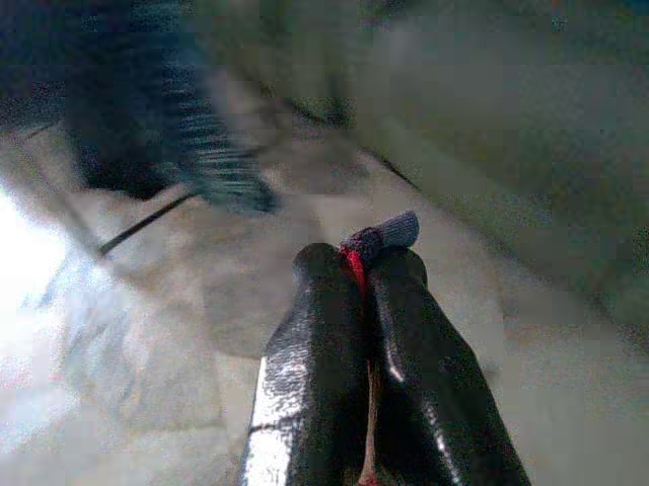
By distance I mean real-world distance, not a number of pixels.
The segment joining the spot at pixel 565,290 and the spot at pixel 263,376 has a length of 852mm.
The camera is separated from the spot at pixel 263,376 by 61mm.
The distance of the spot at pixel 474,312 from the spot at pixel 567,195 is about 309mm.
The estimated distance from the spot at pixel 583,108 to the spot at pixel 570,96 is 26mm.
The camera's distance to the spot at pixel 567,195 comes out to 563mm.
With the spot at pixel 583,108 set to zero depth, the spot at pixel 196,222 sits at 388mm.
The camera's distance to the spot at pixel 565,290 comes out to 771mm.
